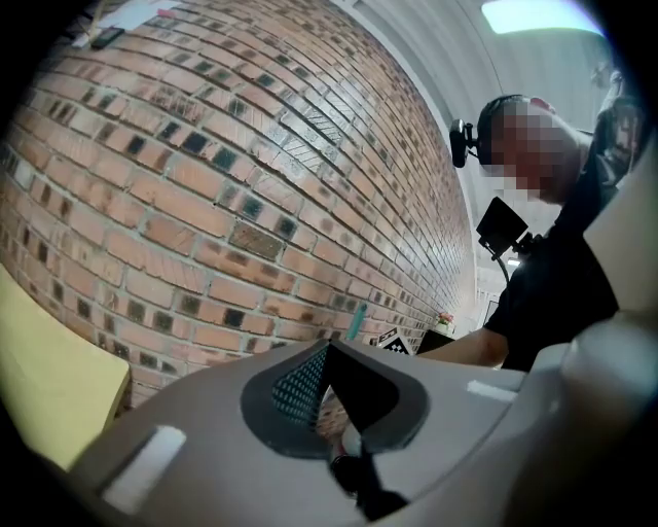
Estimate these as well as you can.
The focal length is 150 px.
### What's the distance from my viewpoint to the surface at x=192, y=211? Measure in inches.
9.3 in

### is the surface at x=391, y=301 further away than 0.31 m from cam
yes

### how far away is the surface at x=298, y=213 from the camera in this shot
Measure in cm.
36.4 cm

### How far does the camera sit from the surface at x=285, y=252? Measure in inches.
14.2 in

